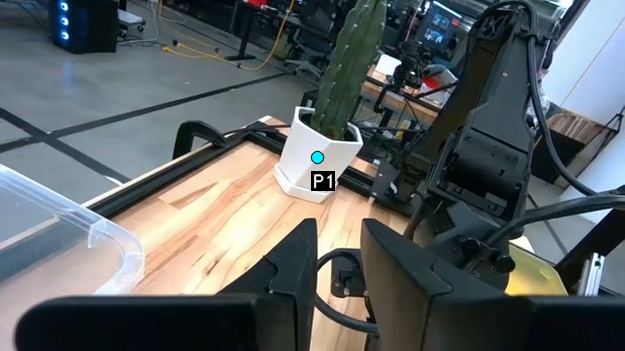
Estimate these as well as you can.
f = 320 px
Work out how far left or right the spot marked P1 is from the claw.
0.6 cm to the left
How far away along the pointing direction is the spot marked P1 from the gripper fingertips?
43.3 cm
